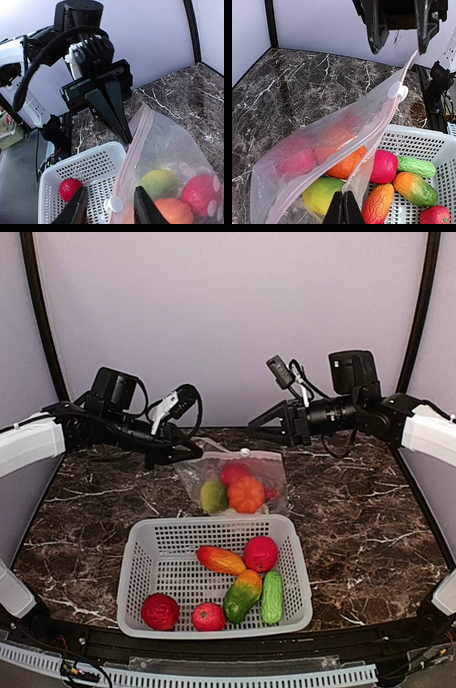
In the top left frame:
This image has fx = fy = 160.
Input: What advance is still needed to bring the fingertips level with the white slider at (x=114, y=204)? Measure in mm. Number only.
Output: 13
Input: does the gripper's pointing line pass within 48 millimeters of the white slider at (x=114, y=204)
True or false?
Output: True
Input: The zipper at (x=131, y=154) sits on which side of the fingers, left or right?
Output: right
Input: How far forward must the end effector still travel before its fingertips come level with the zipper at (x=131, y=154)? Measure in mm. Number only.
Output: 67
